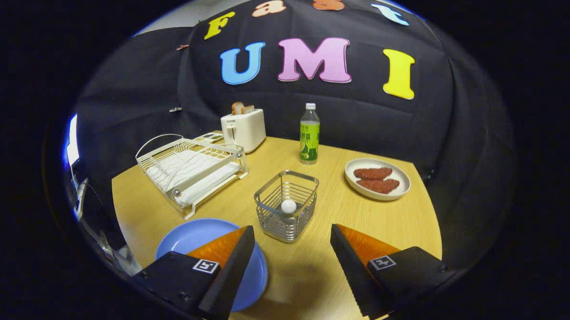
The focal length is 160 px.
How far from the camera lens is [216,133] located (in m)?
0.80

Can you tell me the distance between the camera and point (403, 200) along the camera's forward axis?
0.29 m

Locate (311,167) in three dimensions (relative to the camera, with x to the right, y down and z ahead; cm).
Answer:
(8.0, 2.6, 47.1)

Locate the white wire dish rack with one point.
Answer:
[192,167]

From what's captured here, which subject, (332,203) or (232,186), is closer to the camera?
(332,203)

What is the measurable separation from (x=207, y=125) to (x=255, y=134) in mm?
590

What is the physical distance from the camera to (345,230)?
11.6 cm

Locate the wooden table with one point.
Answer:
(317, 283)

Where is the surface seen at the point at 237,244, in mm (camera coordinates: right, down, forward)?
(-39, 76, 100)

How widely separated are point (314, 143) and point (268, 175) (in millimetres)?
175

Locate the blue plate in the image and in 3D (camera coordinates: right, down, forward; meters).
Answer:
[194, 235], at (-0.167, 0.153, 0.214)

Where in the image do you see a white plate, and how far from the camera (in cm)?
(360,185), 33.0 cm

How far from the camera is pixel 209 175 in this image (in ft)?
1.34

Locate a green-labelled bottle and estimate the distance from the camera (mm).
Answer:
[309,134], 437 mm

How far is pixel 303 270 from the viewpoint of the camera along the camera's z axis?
0.18 metres

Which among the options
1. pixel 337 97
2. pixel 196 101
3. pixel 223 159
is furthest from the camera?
pixel 196 101

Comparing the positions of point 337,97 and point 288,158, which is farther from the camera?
point 337,97

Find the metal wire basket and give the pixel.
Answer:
(286, 205)

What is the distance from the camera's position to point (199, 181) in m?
0.38

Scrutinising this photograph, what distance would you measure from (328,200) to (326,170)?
0.14 metres

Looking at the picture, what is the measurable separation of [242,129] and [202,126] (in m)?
0.67

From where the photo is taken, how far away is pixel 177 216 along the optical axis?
0.27m

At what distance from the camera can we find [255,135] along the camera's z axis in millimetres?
586
